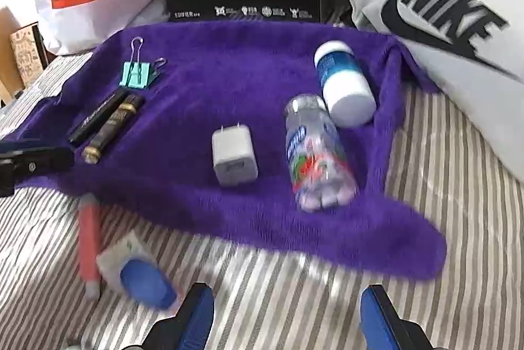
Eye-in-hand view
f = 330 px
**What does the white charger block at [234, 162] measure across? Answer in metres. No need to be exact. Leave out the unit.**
0.03

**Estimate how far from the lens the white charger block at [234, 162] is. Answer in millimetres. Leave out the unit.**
209

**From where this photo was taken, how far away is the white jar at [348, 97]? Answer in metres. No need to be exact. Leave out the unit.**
0.22

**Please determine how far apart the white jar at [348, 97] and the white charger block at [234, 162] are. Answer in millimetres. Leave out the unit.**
91

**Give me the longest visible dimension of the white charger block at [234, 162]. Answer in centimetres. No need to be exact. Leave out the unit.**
4

